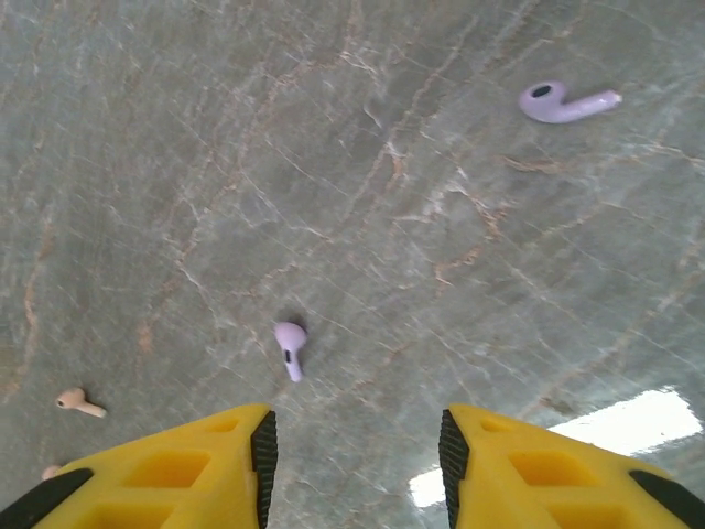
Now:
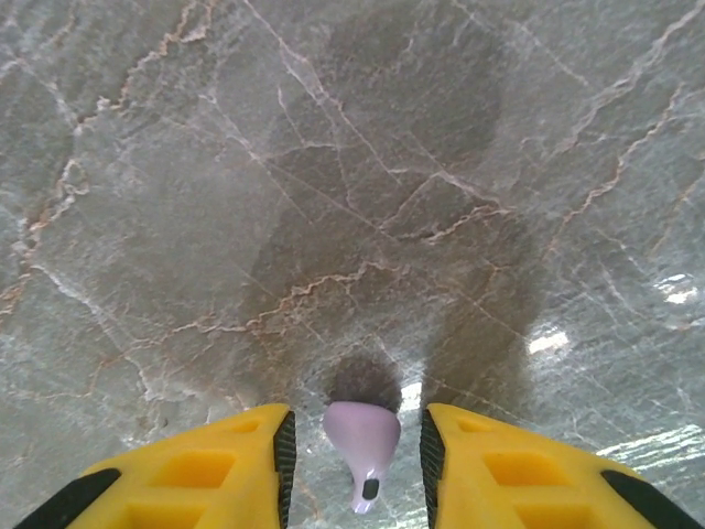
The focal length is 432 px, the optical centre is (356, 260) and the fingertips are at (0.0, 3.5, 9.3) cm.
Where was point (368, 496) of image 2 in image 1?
[287, 360]
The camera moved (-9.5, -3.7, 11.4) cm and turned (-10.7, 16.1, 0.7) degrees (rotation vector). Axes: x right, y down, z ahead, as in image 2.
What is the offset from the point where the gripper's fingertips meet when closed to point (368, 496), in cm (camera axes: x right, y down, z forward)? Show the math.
In image 1: (287, 360)
Lens distortion: small
Corrected for the turn = (287, 360) rotated by (10.7, -16.1, -0.7) degrees = (157, 284)
Parallax in y = 284 - 496 = -212 px
Pixels from centre = 284 - 260 = 24 px
Depth = (focal length × move down - pixels from centre × move ahead) / parallax = (432 × (-3.7) - 24 × 11.4) / (-212) = (-1598.4 - 273.6) / (-212) = -1872 / (-212) = 8.8 cm
Right of the camera = (x - centre x) × depth / focal length = (368 - 356) × 8.8 / 432 = 0.2 cm
Down from the camera = (y - centre y) × depth / focal length = (496 - 260) × 8.8 / 432 = 4.8 cm
Offset = (right, down, depth) - fingertips = (0.2, 4.8, 8.8) - (0.0, 3.5, 9.3) = (0.2, 1.3, -0.5) cm
Would closing now pinch that exact spot? yes
